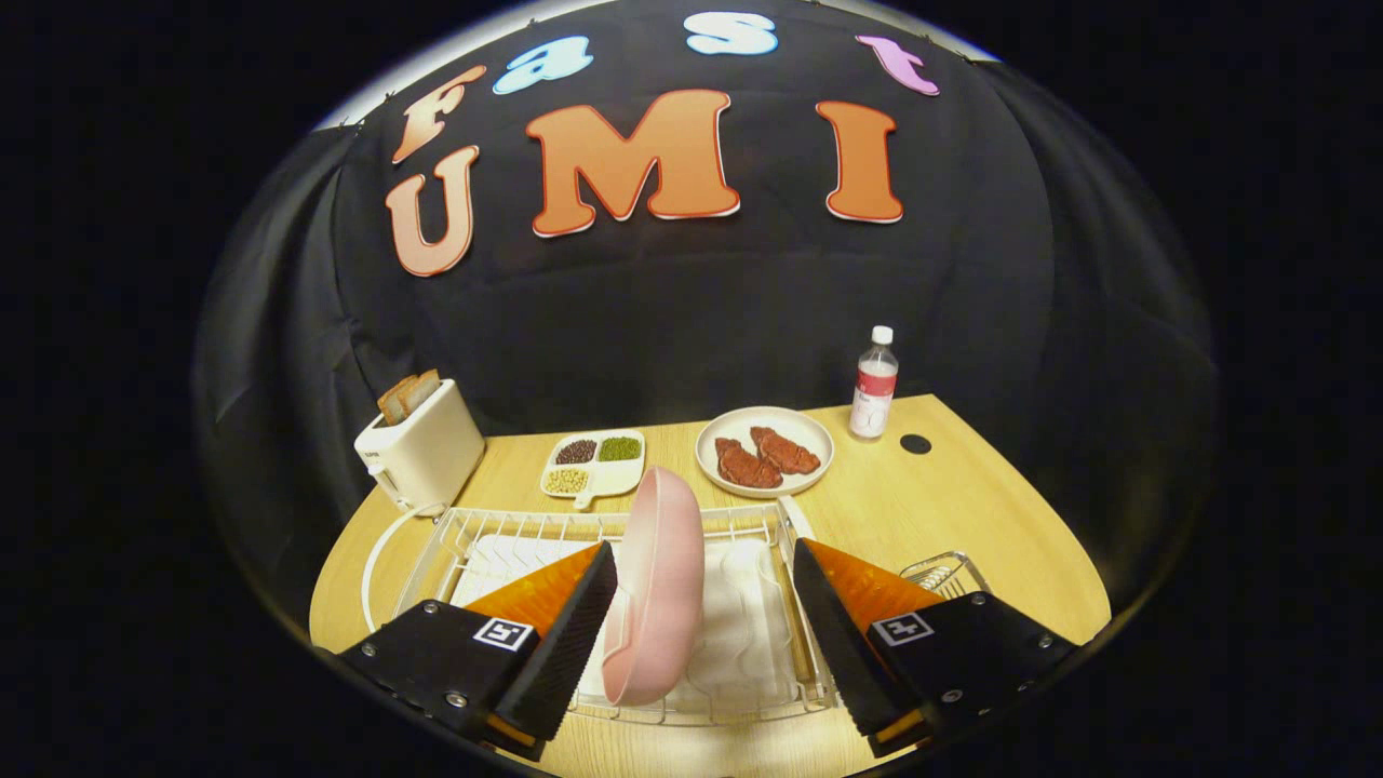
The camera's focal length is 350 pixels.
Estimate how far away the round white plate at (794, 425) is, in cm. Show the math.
Real size ≈ 19.0 cm
Opposite edges: (696, 452), (833, 452)
Size in the image = 833 − 696 = 137 px
Distance from the camera = focal length × real size ÷ size in the image = 350 × 19.0 ÷ 137 = 48.5 cm
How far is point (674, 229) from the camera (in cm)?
48.6
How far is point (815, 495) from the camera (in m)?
0.400
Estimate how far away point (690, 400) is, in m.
0.648
